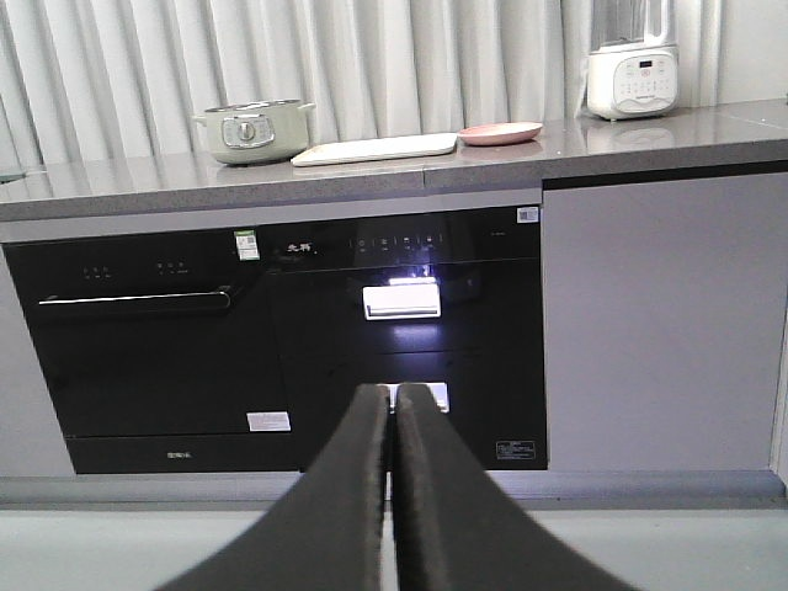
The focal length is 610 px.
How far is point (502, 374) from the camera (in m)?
1.340
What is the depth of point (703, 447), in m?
1.342
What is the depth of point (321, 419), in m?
1.439
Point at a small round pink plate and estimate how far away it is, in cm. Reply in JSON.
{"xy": [496, 134], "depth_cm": 134.6}
